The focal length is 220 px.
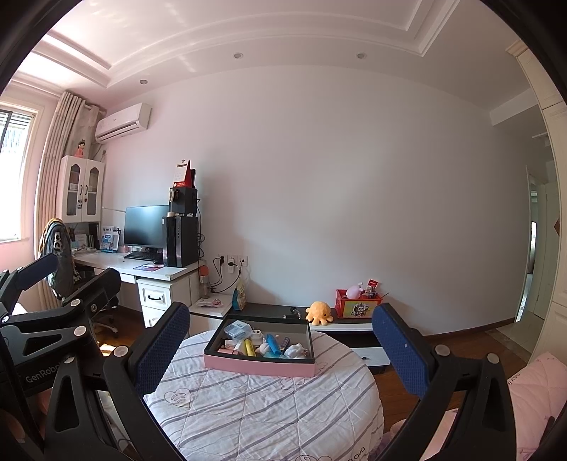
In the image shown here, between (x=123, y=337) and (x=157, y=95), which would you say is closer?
(x=123, y=337)

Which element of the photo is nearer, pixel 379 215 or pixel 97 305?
pixel 97 305

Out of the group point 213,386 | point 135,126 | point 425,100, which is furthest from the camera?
point 135,126

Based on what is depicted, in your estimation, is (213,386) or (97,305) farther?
(213,386)

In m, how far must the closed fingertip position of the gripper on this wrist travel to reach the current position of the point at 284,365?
0.43

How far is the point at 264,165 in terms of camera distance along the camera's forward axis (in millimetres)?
1682

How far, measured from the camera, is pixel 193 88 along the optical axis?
1687 millimetres

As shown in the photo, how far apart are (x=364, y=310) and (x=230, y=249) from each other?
1154 mm

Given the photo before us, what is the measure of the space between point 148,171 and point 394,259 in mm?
2408

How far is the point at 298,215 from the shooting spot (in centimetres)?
168.3

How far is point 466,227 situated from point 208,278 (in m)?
2.41

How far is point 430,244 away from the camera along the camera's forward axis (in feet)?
5.20

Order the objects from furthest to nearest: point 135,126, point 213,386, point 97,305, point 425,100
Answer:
1. point 135,126
2. point 425,100
3. point 213,386
4. point 97,305

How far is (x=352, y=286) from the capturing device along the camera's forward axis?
5.140 ft

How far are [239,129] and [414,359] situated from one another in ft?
6.39

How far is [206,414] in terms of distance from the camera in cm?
31.8

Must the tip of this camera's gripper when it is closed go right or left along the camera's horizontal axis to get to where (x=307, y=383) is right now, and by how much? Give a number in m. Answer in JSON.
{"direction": "right", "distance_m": 0.066}

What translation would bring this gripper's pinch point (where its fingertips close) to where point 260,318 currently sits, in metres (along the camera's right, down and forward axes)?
(-0.066, 0.220, 0.583)

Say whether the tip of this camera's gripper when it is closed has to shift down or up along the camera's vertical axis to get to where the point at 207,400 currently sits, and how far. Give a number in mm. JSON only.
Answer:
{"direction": "down", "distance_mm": 301}

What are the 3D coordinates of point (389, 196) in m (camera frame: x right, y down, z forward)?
(0.899, -0.381, 1.601)

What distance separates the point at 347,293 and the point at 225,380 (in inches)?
51.45

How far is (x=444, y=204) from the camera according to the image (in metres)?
1.54

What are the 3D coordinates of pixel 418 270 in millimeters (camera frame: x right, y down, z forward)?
(1207, 238, 1614)

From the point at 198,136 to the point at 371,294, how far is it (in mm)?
2001

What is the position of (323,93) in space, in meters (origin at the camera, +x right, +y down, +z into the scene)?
(0.391, -1.329, 1.582)

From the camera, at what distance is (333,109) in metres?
1.59

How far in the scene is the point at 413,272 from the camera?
5.318 ft
